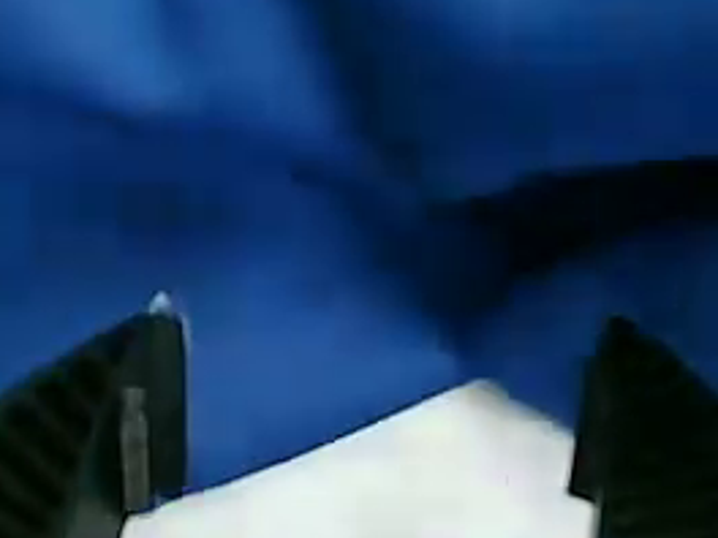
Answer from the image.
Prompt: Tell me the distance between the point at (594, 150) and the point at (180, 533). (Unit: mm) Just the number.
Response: 91

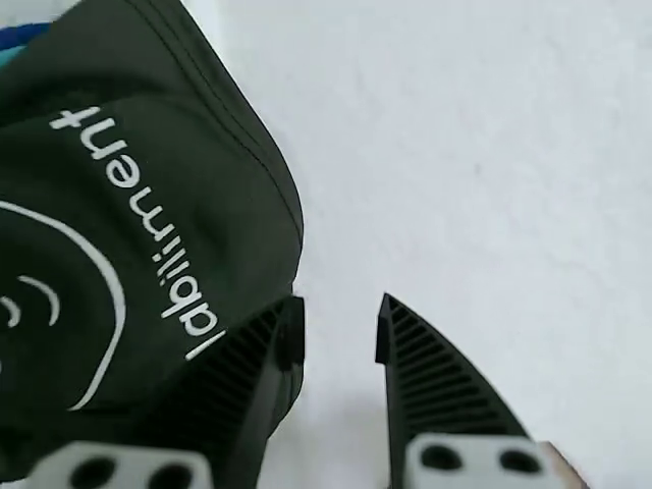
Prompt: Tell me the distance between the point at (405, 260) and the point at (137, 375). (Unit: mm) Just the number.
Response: 137

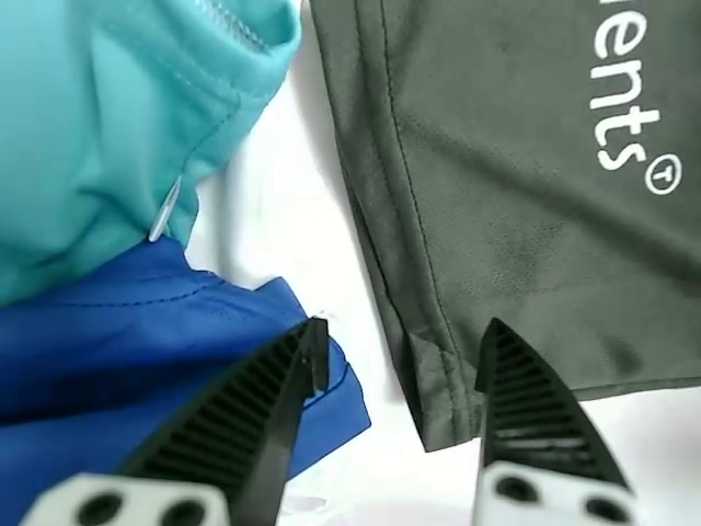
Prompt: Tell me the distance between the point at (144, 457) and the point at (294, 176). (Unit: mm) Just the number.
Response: 91

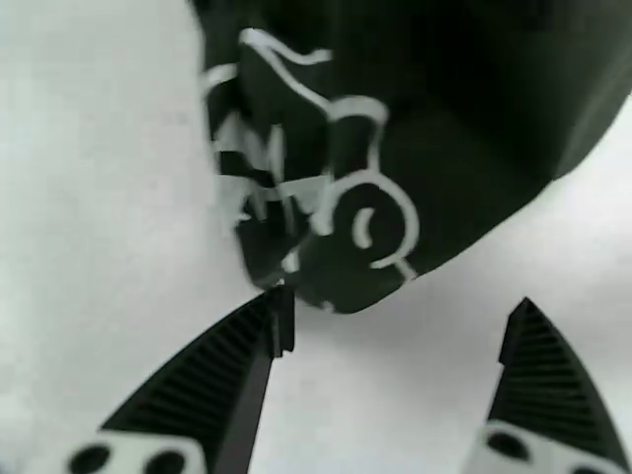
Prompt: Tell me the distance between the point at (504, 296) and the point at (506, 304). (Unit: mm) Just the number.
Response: 4

